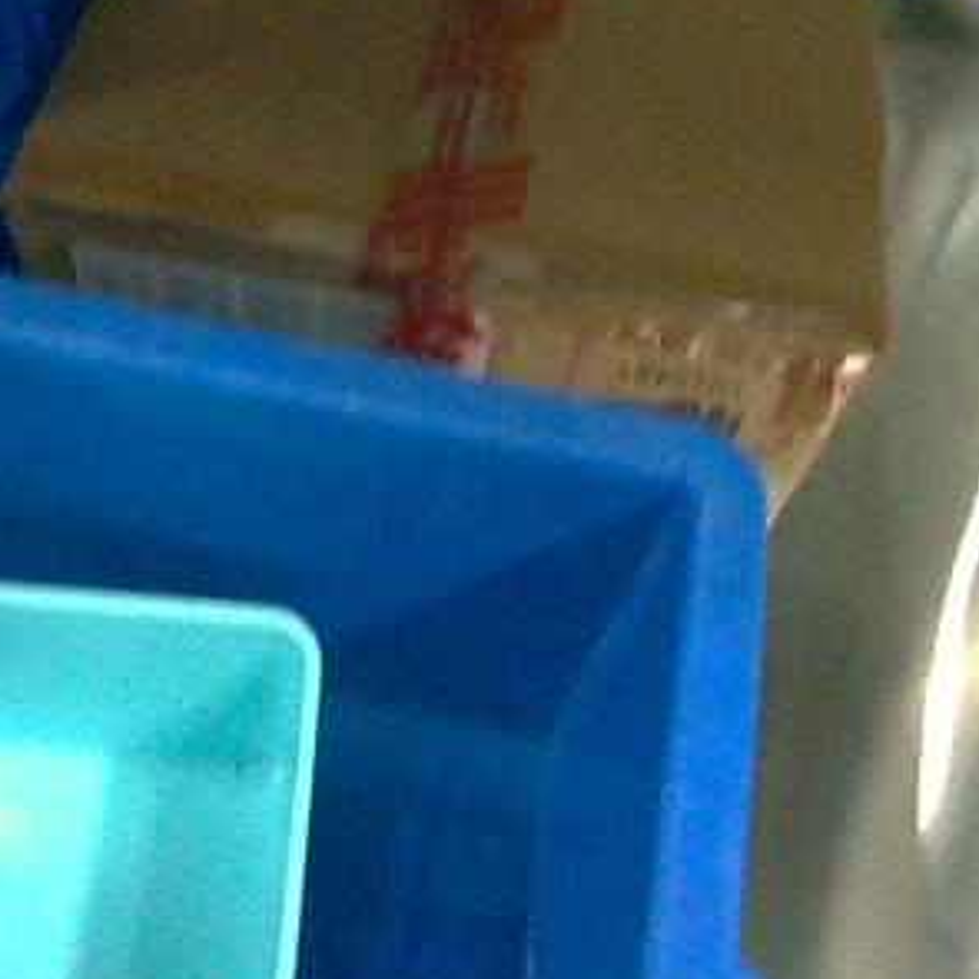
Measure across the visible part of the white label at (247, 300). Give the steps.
Actual size ≈ 13.6 cm
Edge pixels: (77, 270), (384, 324)
Size in pixels = √((384 - 77)² + (324 - 270)²) = 312 px
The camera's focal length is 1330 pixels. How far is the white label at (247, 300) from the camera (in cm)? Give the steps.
Distance = focal length × actual size / size in pixels = 1330 × 13.6 / 312 = 58.0 cm
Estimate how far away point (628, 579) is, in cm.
33.5
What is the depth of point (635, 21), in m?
0.651
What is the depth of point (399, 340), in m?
0.586
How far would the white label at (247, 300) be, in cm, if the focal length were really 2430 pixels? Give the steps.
Distance = focal length × actual size / size in pixels = 2430 × 13.6 / 312 = 105.9 cm
